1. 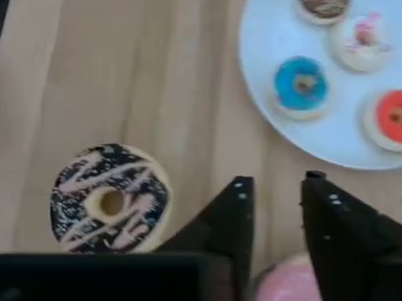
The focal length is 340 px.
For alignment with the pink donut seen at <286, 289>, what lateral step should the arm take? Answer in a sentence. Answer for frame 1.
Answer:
It comes to 1.6 cm to the right.
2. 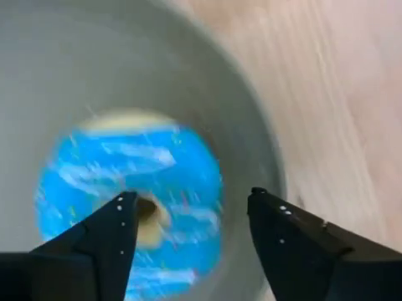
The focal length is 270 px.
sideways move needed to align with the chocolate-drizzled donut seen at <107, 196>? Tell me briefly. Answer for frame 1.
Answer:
Approximately 10.2 cm to the left.
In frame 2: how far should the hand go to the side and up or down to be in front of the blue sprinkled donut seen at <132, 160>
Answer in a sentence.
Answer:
I'd say 2.3 cm to the left and 1.7 cm up.
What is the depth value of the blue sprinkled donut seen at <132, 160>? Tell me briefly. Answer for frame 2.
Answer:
Roughly 10.1 cm from the viewpoint.
